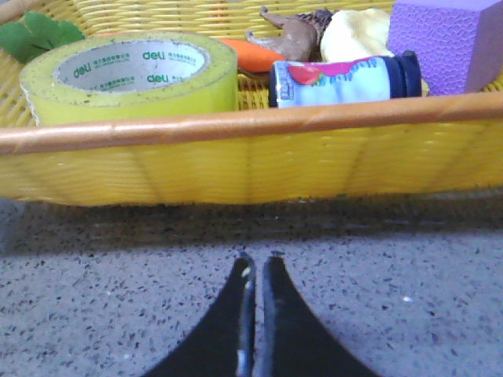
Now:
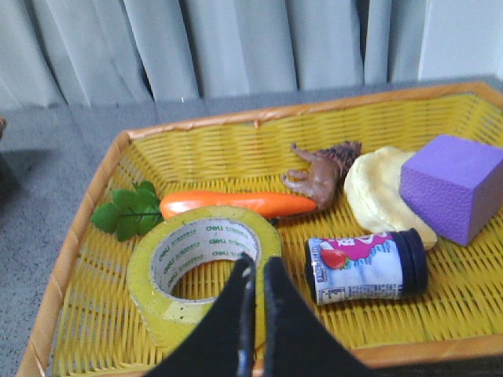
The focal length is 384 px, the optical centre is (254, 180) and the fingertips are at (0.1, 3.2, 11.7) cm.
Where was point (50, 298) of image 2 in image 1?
out of view
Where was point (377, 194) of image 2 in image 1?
[361, 41]
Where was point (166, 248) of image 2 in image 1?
[85, 65]
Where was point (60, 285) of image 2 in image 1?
out of view
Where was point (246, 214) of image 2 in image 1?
[196, 37]
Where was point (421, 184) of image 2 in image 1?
[415, 24]
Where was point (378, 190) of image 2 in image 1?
[362, 39]
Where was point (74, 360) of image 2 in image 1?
out of view
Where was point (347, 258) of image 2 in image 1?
[322, 73]
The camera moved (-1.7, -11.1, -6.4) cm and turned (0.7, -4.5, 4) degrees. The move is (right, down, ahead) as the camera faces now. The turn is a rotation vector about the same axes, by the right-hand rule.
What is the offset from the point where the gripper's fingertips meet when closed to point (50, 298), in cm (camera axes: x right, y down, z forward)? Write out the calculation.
Match in image 1: out of view, so can't triangulate
Depth ≈ 25.7 cm
Right of the camera ≈ -13.5 cm
Down from the camera ≈ 7.8 cm
From the fingertips = (right, down, depth) − fingertips = (-13.5, 7.8, 25.7) − (0.1, 3.2, 11.7) = (-13.6, 4.6, 14.0) cm
Between the fingers? no
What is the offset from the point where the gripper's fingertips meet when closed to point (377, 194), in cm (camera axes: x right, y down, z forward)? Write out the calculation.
Match in image 1: (361, 41)
Lens distortion: small
Without the rotation = (361, 41) rotated by (-0.7, 4.5, -4) degrees = (384, 35)
Parallax in y = 35 − 194 = -159 px
Pixels from centre = 35 − 180 = -145 px
Depth = (focal length × move down − pixels from centre × move ahead) / parallax = (384 × (-11.1) − (-145) × (-6.4)) / (-159) = (-4262.4 − 928) / (-159) = -5190.4 / (-159) = 32.6 cm
Right of the camera = (x − centre x) × depth / focal length = (377 − 254) × 32.6 / 384 = 10.4 cm
Down from the camera = (y − centre y) × depth / focal length = (194 − 180) × 32.6 / 384 = 1.2 cm
From the fingertips = (right, down, depth) − fingertips = (10.4, 1.2, 32.6) − (0.1, 3.2, 11.7) = (10.3, -2.0, 20.9) cm
Between the fingers? no
